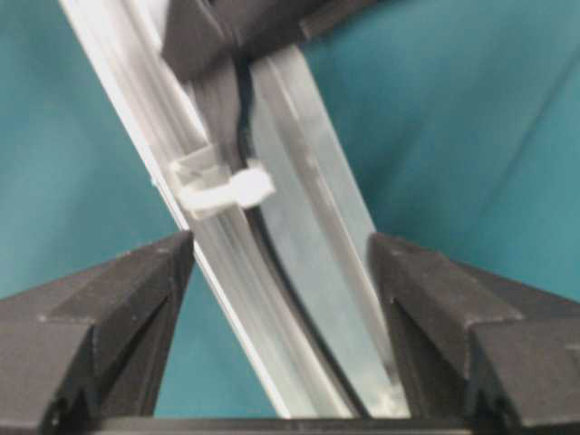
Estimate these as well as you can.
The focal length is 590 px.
camera-nearest of the point at <43, 159> and the point at <340, 136>: The point at <43, 159>.
camera-nearest of the point at <240, 26> and the point at <204, 316>: The point at <240, 26>.
camera-nearest of the point at <538, 217> and the point at <380, 59>: The point at <380, 59>.
straight-line distance the point at <240, 26> to the point at <204, 316>: 13 cm.
the point at <534, 127> z-depth: 26 cm.
direct distance the point at <380, 59>–the point at <534, 127>: 8 cm.
